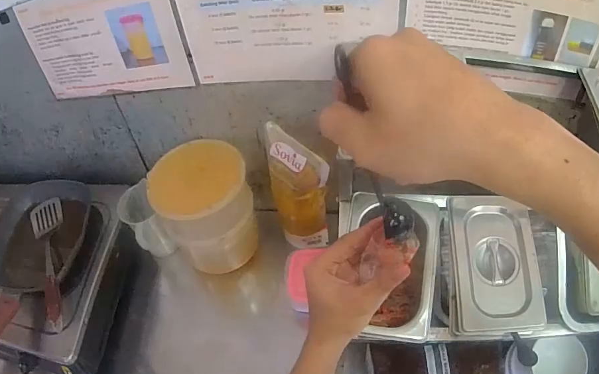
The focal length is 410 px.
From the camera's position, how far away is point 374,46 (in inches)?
7.58

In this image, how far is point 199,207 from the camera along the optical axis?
60.1 centimetres

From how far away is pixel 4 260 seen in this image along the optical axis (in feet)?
2.02

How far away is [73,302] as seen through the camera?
1.955 feet

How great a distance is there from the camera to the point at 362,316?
339mm

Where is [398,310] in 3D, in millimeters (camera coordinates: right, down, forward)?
(117, 147, 460)

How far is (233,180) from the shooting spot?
0.62 meters

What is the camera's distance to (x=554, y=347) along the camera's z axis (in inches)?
20.31

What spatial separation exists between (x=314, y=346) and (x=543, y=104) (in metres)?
0.51

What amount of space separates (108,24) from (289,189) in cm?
39.4

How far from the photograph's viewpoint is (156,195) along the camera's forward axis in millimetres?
618

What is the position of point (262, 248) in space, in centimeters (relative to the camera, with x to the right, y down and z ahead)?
(-7.8, 12.6, 83.7)

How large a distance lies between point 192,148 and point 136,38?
0.20m

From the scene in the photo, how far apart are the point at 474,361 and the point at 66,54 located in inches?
32.56

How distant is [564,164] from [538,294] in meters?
0.34

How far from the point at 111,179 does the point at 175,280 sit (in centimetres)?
25.7

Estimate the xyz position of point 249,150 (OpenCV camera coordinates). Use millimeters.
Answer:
(-88, -64, 711)

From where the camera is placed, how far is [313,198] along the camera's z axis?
2.293 ft
